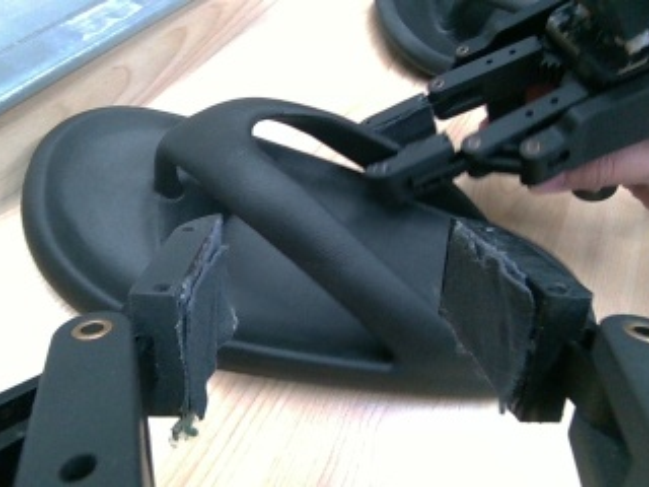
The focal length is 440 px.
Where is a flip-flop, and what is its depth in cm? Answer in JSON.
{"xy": [337, 262], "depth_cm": 16.7}
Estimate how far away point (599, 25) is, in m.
0.17
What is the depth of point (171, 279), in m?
0.08
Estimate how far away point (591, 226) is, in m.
0.30
